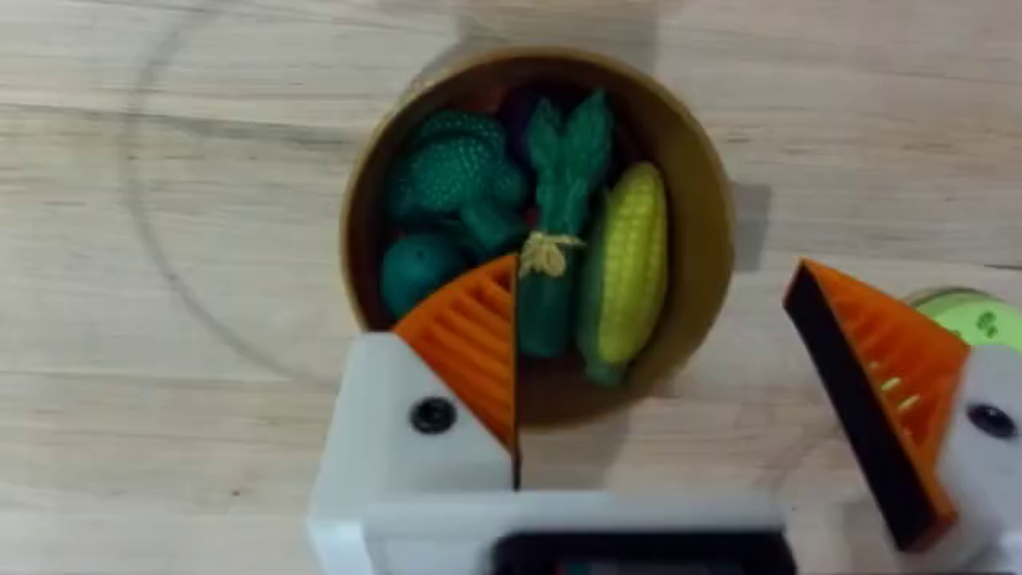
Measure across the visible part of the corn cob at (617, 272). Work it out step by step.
Real size ~ 3.6 cm
Opposite edges: (583, 269), (667, 278)
Size in pixels = sqrt((667 - 583)**2 + (278 - 269)**2) = 84 px
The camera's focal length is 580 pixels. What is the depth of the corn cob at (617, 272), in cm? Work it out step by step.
Distance = focal length * real size / size in pixels = 580 * 3.6 / 84 = 24.9 cm
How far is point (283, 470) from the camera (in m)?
0.317
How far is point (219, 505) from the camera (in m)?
0.319
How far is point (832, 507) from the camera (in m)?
0.339
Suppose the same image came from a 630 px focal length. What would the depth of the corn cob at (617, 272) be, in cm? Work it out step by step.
Distance = focal length * real size / size in pixels = 630 * 3.6 / 84 = 27.0 cm
